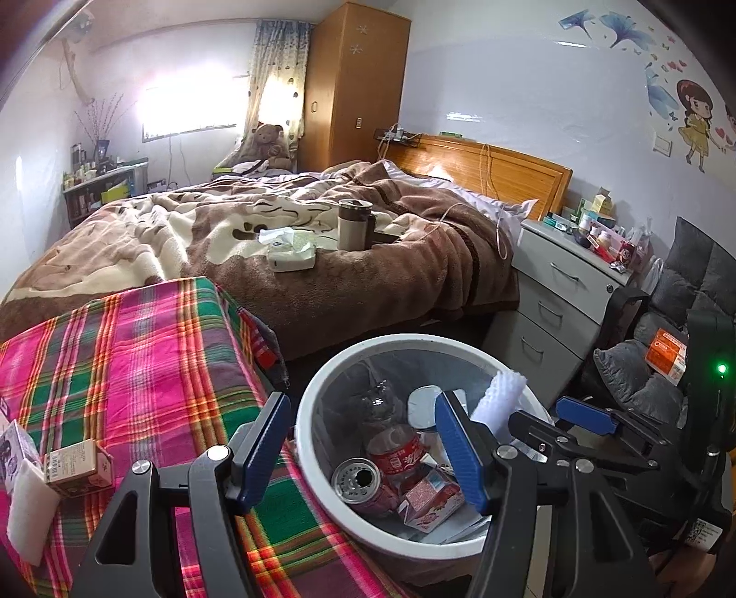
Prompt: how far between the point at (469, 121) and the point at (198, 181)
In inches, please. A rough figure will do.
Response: 86 inches

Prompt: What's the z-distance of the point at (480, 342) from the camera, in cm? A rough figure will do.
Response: 107 centimeters

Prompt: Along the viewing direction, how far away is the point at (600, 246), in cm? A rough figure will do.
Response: 60 centimeters

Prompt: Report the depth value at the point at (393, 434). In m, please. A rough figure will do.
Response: 0.28 meters

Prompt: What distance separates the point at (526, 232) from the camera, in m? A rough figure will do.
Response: 0.75 meters

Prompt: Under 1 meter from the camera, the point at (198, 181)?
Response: no

